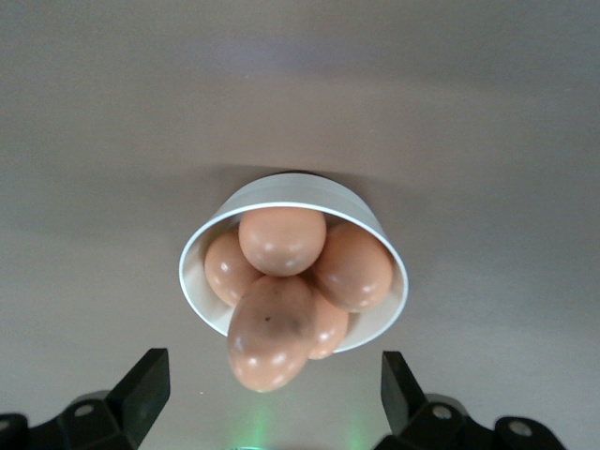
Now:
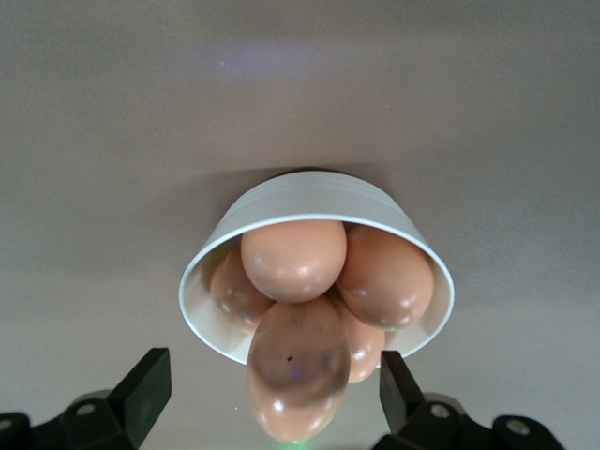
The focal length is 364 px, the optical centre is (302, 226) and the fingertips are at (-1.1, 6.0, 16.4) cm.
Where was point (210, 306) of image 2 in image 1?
[203, 278]
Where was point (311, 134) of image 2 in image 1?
[309, 143]
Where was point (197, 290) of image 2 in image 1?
[193, 261]
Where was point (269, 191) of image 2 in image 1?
[268, 184]
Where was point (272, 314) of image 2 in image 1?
[257, 285]
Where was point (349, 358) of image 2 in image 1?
[315, 333]
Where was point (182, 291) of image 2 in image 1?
[183, 257]
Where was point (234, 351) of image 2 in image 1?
[217, 321]
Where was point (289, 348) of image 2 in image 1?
[268, 310]
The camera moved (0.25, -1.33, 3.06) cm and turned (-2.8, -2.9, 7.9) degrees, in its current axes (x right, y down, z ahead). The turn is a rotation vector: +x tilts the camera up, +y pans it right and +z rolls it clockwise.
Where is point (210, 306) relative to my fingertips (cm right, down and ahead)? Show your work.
Match in image 1: (203, 278)
Lens distortion: small
Corrected for the turn = (203, 278) rotated by (2.8, 2.9, -7.9) degrees = (230, 271)
Disparity in y = 271 − 306 = -35 px
Pixels from centre = 271 − 226 = 45 px
Depth = (focal length × move down − pixels from centre × move ahead) / disparity = (364 × (-1.33) − 45 × 3.06) / (-35) = (-484.12 − 137.7) / (-35) = -621.82 / (-35) = 17.8 cm
Right of the camera = (x − centre x) × depth / focal length = (210 − 302) × 17.8 / 364 = -4.5 cm
Down from the camera = (y − centre y) × depth / focal length = (306 − 226) × 17.8 / 364 = 3.9 cm
Offset = (right, down, depth) − fingertips = (-4.5, 3.9, 17.8) − (-1.1, 6.0, 16.4) = (-3.4, -2.1, 1.4) cm
Between the fingers? no
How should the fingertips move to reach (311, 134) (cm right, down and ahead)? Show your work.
Match in image 1: (309, 143)
Lens distortion: small
Corrected for the turn = (309, 143) rotated by (2.8, 2.9, -7.9) degrees = (315, 123)
Disparity in y = 123 − 134 = -11 px
Pixels from centre = 123 − 226 = -103 px
Depth = (focal length × move down − pixels from centre × move ahead) / disparity = (364 × (-1.33) − (-103) × 3.06) / (-11) = (-484.12 − (-315.18)) / (-11) = -168.94 / (-11) = 15.4 cm
Right of the camera = (x − centre x) × depth / focal length = (311 − 302) × 15.4 / 364 = 0.4 cm
Down from the camera = (y − centre y) × depth / focal length = (134 − 226) × 15.4 / 364 = -3.9 cm
Offset = (right, down, depth) − fingertips = (0.4, -3.9, 15.4) − (-1.1, 6.0, 16.4) = (1.5, -9.9, -1.0) cm
Between the fingers? no
